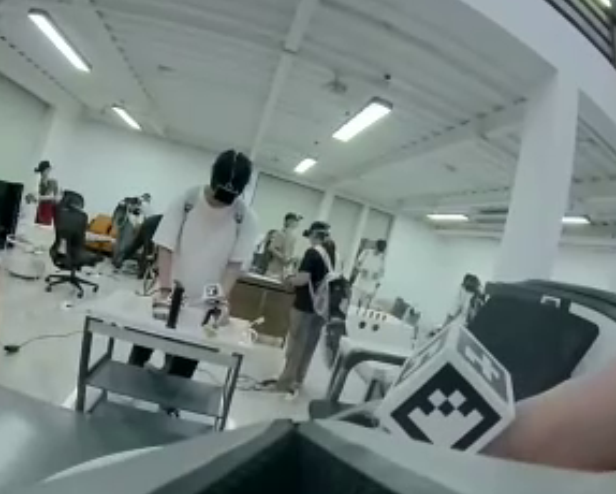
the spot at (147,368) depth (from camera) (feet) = 4.9
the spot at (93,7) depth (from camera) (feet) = 7.1
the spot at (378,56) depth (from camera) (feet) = 7.9
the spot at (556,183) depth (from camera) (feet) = 5.1
